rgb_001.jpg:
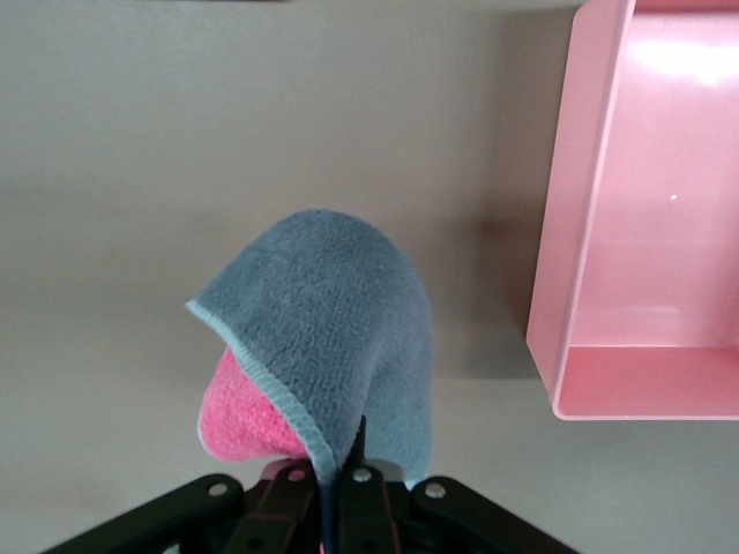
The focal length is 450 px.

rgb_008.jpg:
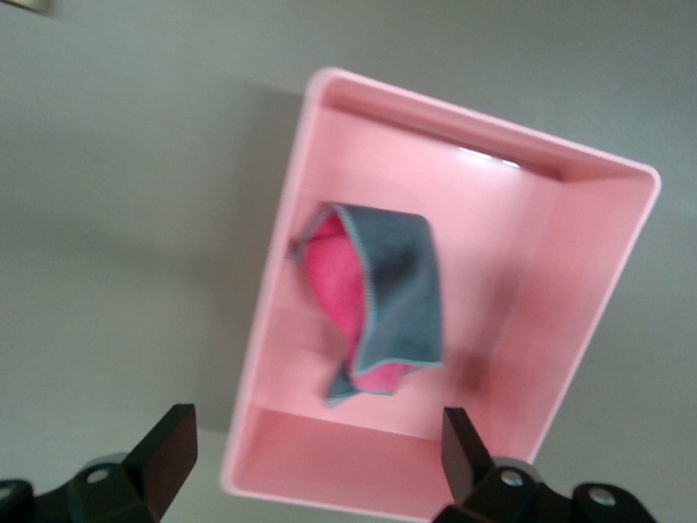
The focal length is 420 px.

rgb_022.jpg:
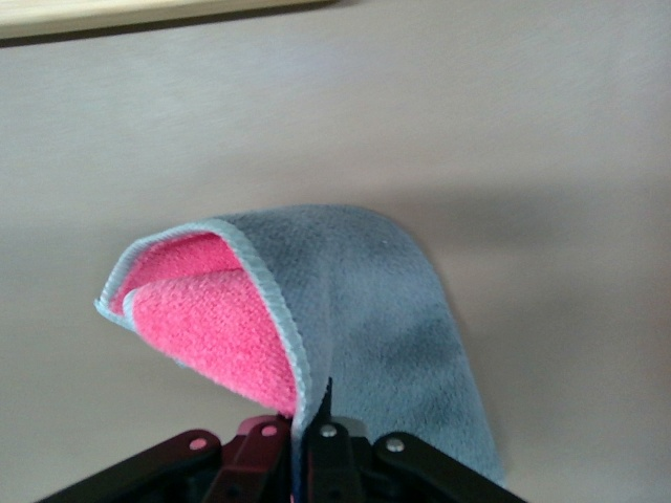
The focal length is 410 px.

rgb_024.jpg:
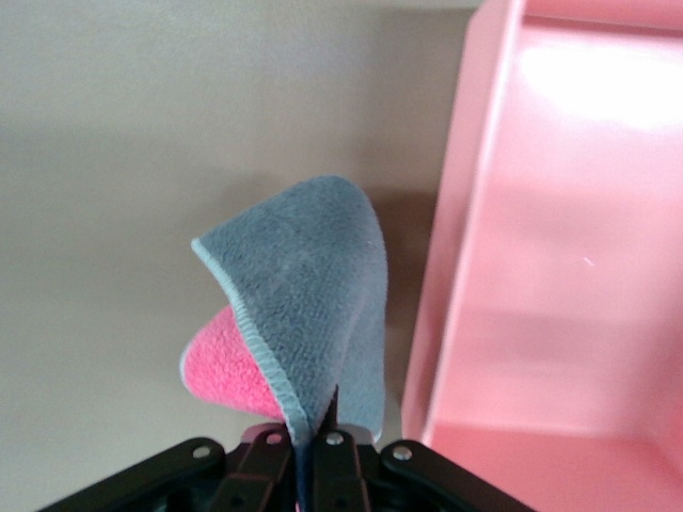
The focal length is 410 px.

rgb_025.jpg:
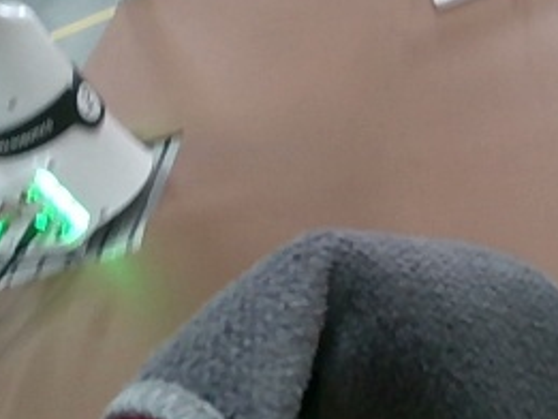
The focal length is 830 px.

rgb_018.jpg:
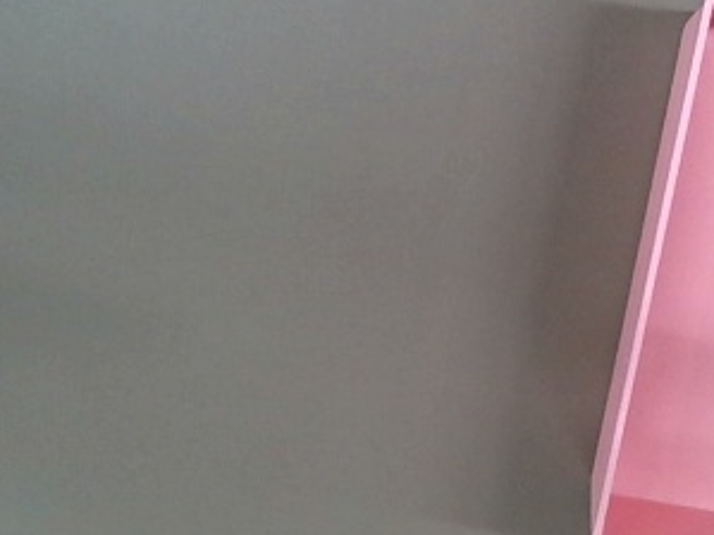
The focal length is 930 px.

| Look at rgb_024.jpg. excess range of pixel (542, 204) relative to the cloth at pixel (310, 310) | 6 in |
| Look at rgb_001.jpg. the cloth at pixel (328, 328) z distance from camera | 5 in |
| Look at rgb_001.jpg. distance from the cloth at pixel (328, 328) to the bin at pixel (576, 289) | 10 in |
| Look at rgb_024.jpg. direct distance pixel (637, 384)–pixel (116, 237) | 16 in |
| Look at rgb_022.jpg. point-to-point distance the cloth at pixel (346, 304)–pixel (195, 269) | 2 in |
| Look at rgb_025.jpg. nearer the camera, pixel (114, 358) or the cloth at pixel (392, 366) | the cloth at pixel (392, 366) |
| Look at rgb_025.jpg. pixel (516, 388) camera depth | 6 in |
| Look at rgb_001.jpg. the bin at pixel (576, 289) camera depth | 13 in |
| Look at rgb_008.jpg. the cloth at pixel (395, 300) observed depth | 14 in |
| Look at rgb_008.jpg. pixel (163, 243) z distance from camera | 15 in |
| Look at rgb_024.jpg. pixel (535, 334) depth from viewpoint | 12 in |
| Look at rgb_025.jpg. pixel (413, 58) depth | 35 in |
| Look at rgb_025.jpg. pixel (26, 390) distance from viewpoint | 30 in |
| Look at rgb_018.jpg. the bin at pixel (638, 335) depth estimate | 18 in |
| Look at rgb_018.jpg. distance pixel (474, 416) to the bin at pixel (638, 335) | 6 in |
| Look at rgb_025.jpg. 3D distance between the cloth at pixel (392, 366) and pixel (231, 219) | 26 in |
